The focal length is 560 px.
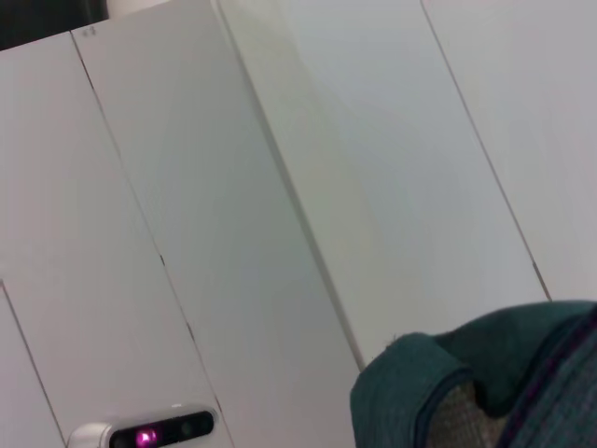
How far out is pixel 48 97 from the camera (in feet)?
4.853

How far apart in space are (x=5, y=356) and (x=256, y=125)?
2.814ft

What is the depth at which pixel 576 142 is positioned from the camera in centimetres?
56.2

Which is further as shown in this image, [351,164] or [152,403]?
[152,403]

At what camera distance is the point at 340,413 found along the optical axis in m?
1.486

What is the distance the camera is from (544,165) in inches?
24.10

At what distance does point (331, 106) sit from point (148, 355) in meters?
0.817

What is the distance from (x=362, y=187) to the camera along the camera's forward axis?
105.1cm

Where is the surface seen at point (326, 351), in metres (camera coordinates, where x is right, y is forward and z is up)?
(0.056, 1.505, -0.333)

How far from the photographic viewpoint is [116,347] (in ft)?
4.708

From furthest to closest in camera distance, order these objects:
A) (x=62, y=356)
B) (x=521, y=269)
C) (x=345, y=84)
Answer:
(x=62, y=356), (x=345, y=84), (x=521, y=269)

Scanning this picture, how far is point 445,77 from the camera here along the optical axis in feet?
2.324

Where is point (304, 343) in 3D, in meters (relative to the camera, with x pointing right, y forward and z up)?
(-0.001, 1.501, -0.309)

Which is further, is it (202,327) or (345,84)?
(202,327)

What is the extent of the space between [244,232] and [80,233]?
1.365ft

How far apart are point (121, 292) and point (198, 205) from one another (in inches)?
11.62

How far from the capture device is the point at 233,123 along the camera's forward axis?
5.052 feet

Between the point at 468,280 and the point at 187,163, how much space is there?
0.913 m

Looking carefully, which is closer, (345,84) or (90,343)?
(345,84)

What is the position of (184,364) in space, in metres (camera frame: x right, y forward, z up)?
(-0.310, 1.454, -0.353)

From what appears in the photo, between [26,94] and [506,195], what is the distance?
4.190 feet

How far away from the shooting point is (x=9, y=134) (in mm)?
1455

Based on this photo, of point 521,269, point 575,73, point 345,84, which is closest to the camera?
point 575,73
